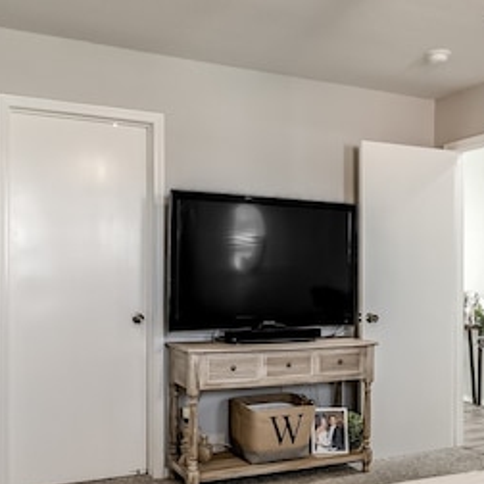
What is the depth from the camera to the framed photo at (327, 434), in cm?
370.3
